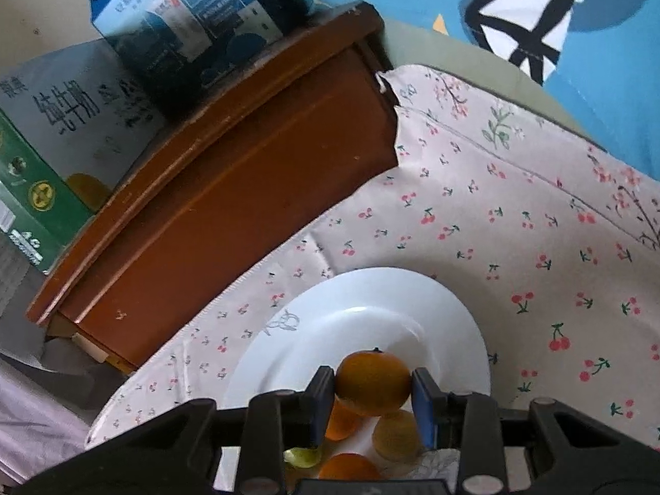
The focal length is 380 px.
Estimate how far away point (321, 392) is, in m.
0.114
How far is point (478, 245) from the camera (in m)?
0.270
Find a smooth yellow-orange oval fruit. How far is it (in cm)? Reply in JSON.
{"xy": [348, 465], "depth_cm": 18.5}
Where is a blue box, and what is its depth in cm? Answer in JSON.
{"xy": [181, 16], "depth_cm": 37.3}
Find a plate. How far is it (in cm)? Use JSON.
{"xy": [396, 310], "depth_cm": 26.1}
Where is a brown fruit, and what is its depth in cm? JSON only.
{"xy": [374, 382], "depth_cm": 13.5}
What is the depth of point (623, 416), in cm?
15.0
